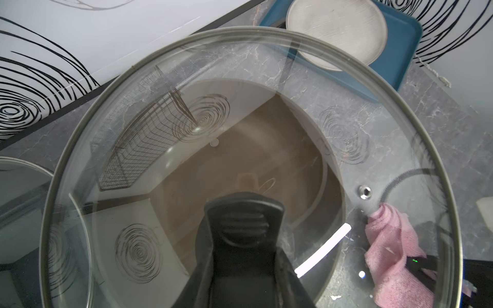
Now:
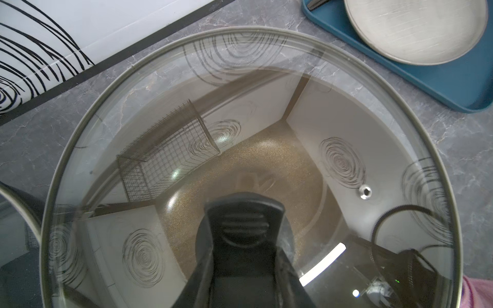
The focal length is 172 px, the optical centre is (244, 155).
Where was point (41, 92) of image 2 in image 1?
[57, 109]
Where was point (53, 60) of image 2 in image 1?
[68, 83]
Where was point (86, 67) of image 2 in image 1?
[93, 88]
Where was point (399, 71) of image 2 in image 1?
[331, 77]
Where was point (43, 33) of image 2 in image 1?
[62, 64]
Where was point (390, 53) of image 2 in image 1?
[322, 64]
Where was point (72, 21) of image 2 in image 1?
[85, 54]
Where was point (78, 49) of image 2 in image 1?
[88, 74]
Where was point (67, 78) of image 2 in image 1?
[78, 97]
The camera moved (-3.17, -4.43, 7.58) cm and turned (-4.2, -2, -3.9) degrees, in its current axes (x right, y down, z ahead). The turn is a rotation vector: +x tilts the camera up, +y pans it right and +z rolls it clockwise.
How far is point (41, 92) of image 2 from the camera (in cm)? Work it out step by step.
In image 1: (57, 109)
Lens distortion: small
Without the rotation = (57, 109) rotated by (4.2, 2, 3.9) degrees = (69, 85)
Shift in x = 69 - 41 = 28 px
Pixels from centre = 69 - 244 = -175 px
Depth = (focal length · move right - pixels from centre · move ahead) / shift = (172 · (-3.17) - (-175) · 7.58) / 28 = (-545.24 - (-1326.5)) / 28 = 781.26 / 28 = 27.9 cm
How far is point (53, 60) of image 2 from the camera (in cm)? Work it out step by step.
In image 1: (68, 83)
Lens distortion: small, but non-square pixels can throw off triangulation
Estimated depth ≈ 26.3 cm
